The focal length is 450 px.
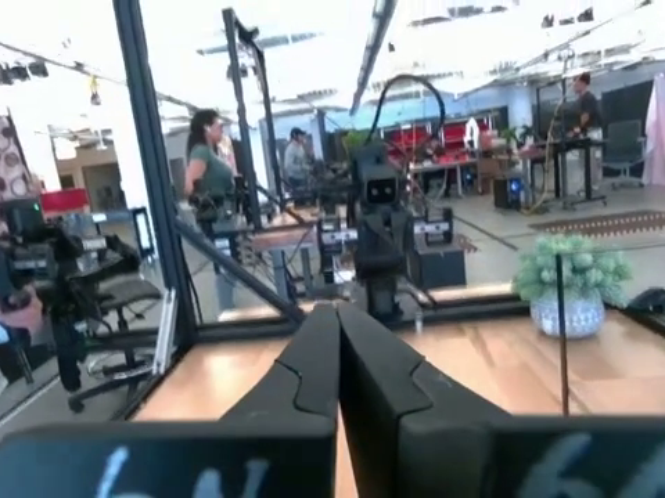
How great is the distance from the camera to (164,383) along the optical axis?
0.660 m

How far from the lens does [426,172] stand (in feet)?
15.807

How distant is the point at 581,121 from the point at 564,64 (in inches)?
23.14

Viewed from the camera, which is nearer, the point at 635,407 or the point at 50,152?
the point at 635,407

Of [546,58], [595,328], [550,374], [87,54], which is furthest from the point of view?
[546,58]

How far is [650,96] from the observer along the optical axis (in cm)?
451.5

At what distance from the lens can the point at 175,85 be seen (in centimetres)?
379.5

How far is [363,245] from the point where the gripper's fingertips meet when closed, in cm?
51.4

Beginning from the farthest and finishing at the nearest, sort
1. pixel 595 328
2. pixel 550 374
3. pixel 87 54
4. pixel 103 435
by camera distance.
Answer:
pixel 87 54 > pixel 595 328 > pixel 550 374 > pixel 103 435

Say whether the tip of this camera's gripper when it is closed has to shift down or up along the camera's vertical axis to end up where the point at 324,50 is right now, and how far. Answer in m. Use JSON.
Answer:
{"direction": "up", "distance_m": 1.749}

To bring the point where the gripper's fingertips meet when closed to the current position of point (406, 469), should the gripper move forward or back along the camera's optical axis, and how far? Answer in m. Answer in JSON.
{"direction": "back", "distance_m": 0.047}

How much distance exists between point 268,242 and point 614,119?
4222 mm

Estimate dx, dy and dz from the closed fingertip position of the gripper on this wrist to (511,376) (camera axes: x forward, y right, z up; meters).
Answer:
(0.461, 0.219, -0.141)

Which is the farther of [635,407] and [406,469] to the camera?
[635,407]

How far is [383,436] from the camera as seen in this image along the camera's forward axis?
0.239ft

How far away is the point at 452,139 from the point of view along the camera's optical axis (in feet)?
15.543

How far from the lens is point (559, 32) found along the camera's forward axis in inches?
174.17

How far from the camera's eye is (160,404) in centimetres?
59.6

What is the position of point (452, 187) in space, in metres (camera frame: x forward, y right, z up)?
(4.826, 1.257, 0.655)

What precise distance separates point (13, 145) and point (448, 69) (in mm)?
3791

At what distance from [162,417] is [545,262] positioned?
0.559m

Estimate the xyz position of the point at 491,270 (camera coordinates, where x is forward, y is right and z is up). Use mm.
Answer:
(3226, 1108, -150)

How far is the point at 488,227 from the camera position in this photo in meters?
4.229

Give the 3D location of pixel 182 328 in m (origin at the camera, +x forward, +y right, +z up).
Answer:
(0.796, -0.275, -0.145)

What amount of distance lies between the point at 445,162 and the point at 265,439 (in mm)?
4979

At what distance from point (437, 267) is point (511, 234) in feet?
6.044

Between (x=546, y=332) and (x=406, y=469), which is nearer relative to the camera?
(x=406, y=469)
